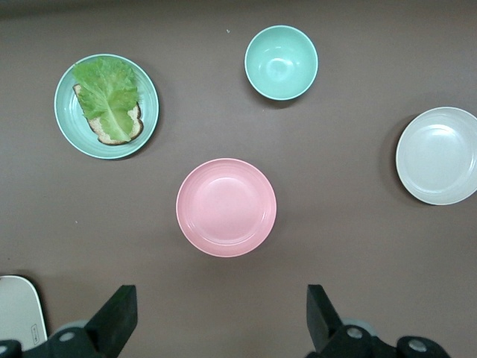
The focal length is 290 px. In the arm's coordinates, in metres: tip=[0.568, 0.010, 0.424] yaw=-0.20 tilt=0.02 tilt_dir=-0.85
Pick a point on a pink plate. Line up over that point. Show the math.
Pink plate: pixel (226, 205)
Where the gripper would land: (233, 192)
Offset right in the picture ≈ -0.014 m
Offset up in the picture ≈ -0.025 m
Picture right, in the arm's axes = (cos(yaw), sin(yaw)) = (cos(-0.20), sin(-0.20)) = (0.980, -0.199)
Picture up, in the arm's axes = (-sin(yaw), cos(yaw)) = (0.199, 0.980)
Move = offset right × picture right + offset up × picture up = -0.014 × (0.980, -0.199) + (-0.025) × (0.199, 0.980) = (-0.019, -0.022) m
New position = tip + move = (0.568, 0.010) + (-0.019, -0.022) = (0.549, -0.012) m
Length of the move = √((-0.019)² + (-0.022)²) = 0.029 m
Lined up to begin with (within 0.02 m)? 0.029 ≥ 0.02, so no
